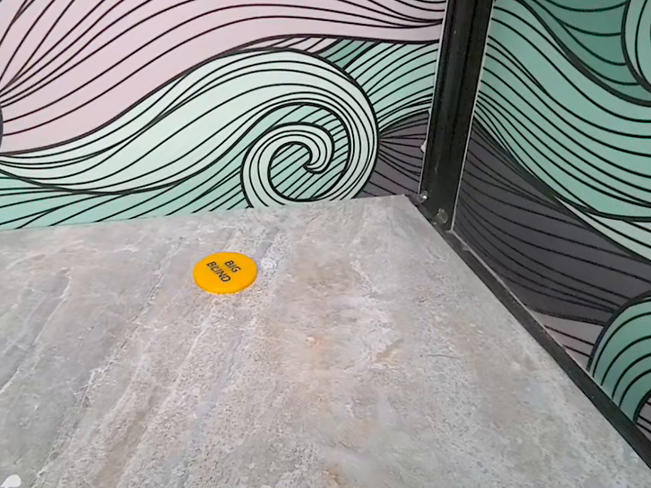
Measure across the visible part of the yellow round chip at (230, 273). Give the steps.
True span: about 5.1 cm
Edges: (192, 273), (257, 273)
Apparent span = 257 - 192 = 65 px
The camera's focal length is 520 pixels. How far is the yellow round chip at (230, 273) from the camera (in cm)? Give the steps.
Depth = focal length * true span / apparent span = 520 * 5.1 / 65 = 40.8 cm
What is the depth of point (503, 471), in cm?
26.0
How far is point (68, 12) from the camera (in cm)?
44.3
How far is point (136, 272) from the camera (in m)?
0.406
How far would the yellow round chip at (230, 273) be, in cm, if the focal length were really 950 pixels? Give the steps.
Depth = focal length * true span / apparent span = 950 * 5.1 / 65 = 74.5 cm
